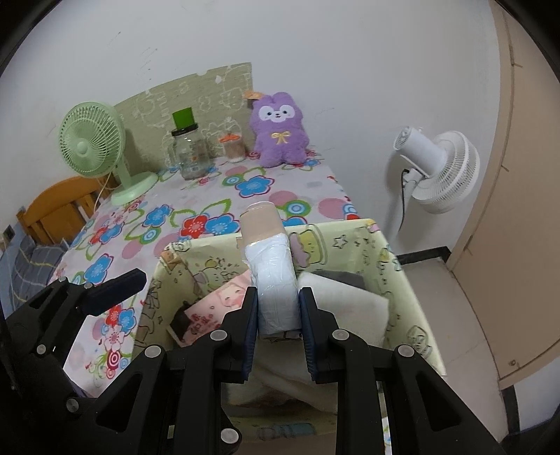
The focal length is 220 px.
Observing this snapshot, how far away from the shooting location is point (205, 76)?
0.452 metres

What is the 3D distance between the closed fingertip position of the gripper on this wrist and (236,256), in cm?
7.5

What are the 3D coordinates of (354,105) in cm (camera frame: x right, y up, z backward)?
(23.3, 41.3, -53.9)

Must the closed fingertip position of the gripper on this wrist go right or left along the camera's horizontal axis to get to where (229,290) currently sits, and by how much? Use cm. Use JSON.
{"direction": "left", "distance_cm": 4.2}

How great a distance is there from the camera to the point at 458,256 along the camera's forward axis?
929 mm

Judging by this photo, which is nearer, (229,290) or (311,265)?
(229,290)

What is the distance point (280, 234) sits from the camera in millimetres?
134

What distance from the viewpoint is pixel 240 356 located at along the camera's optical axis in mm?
71

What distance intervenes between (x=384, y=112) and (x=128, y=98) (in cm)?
82.0

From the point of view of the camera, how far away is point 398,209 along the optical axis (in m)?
0.820

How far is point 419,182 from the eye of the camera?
21.59 inches

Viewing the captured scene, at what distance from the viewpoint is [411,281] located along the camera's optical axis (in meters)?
1.031

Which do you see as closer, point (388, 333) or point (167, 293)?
point (388, 333)

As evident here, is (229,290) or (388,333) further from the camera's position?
(229,290)

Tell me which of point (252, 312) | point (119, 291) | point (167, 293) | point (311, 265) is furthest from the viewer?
point (311, 265)

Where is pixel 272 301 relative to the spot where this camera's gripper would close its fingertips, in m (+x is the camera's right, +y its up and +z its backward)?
(-0.004, 0.004, 0.020)

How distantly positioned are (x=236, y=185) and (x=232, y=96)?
296mm

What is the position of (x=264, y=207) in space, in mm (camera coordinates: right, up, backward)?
(-9, 23, -151)

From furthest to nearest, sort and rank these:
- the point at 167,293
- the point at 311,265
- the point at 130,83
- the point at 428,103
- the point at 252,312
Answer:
the point at 428,103
the point at 130,83
the point at 311,265
the point at 167,293
the point at 252,312

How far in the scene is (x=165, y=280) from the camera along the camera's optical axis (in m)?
0.165

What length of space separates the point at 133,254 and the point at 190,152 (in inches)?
11.40

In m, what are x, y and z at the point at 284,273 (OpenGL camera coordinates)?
(0.003, -0.019, -0.118)

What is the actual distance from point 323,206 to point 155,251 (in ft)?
0.998

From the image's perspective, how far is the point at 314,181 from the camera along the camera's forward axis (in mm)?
438

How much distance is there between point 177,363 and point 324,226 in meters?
0.150

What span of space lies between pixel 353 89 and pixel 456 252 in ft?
3.511

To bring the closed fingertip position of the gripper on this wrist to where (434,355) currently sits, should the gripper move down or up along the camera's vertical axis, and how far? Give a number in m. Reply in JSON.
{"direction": "down", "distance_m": 0.029}
